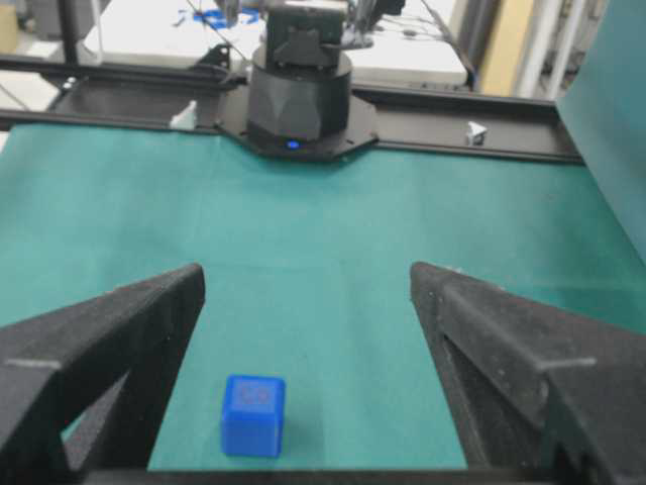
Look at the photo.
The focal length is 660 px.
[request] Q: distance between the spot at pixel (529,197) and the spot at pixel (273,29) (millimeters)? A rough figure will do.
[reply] 342mm
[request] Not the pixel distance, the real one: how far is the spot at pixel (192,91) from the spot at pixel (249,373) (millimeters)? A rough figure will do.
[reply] 499mm
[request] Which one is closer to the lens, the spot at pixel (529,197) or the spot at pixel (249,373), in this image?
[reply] The spot at pixel (249,373)
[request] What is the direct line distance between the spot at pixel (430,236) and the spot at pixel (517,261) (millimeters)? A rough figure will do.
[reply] 87mm
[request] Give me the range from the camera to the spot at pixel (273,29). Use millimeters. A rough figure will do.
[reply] 722mm
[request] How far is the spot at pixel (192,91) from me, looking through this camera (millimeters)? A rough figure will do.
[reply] 869mm
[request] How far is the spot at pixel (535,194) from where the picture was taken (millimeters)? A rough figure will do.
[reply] 747mm
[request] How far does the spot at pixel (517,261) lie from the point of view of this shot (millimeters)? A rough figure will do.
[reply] 642mm
